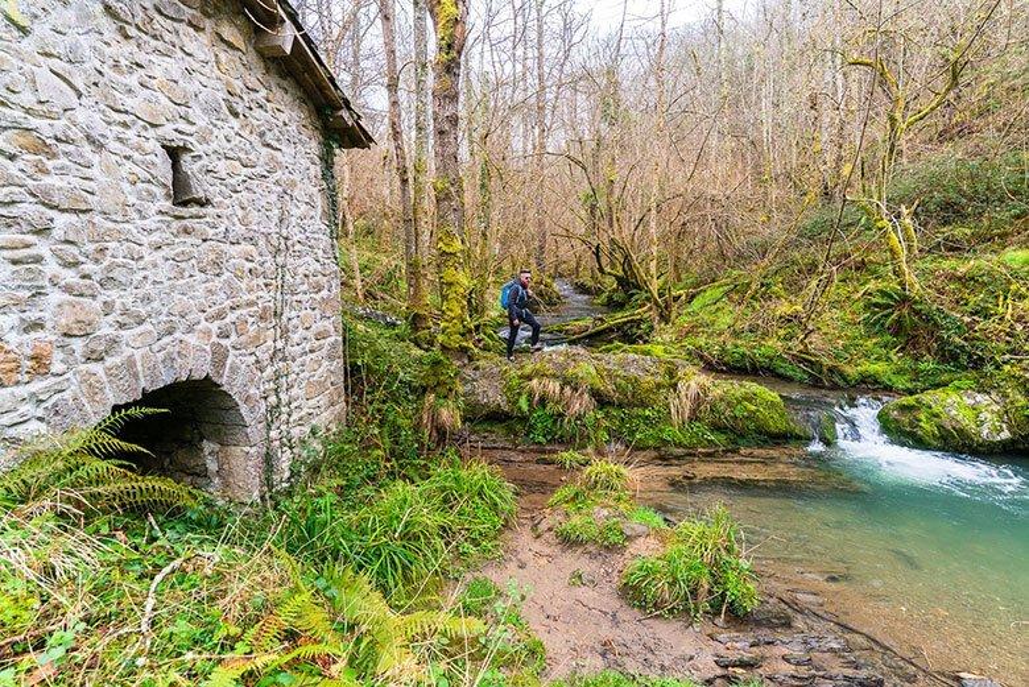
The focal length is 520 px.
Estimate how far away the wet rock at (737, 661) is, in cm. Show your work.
Edges: (714, 661), (761, 661)
Actual size ~ 34.9 cm
Size in pixels = 761 - 714 = 47 px
Distance from the camera = focal length * actual size / size in pixels = 520 * 34.9 / 47 = 386.1 cm
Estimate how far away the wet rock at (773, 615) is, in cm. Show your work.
Edges: (749, 616), (793, 621)
Actual size ~ 36.6 cm
Size in pixels = sqrt((793 - 749)**2 + (621 - 616)**2) = 44 px
Distance from the camera = focal length * actual size / size in pixels = 520 * 36.6 / 44 = 432.5 cm
